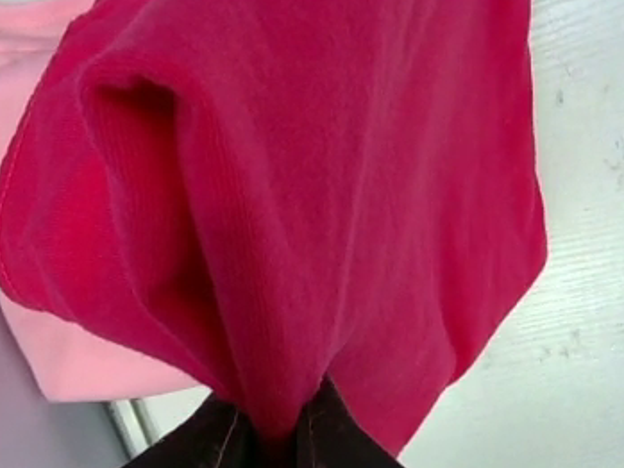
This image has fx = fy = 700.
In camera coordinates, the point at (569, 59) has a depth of 34.0 centimeters.
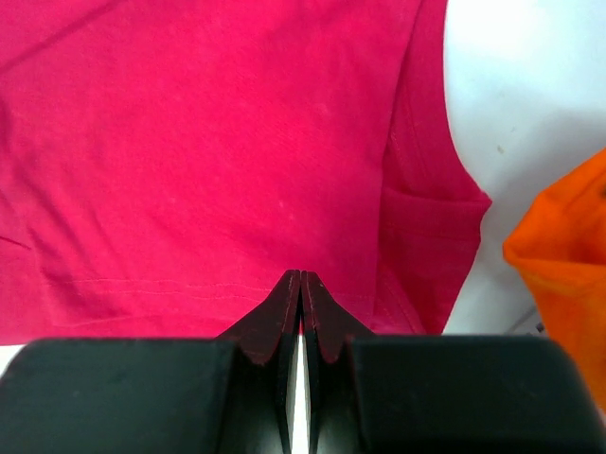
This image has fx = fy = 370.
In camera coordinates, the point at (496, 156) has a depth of 18.2 centimeters.
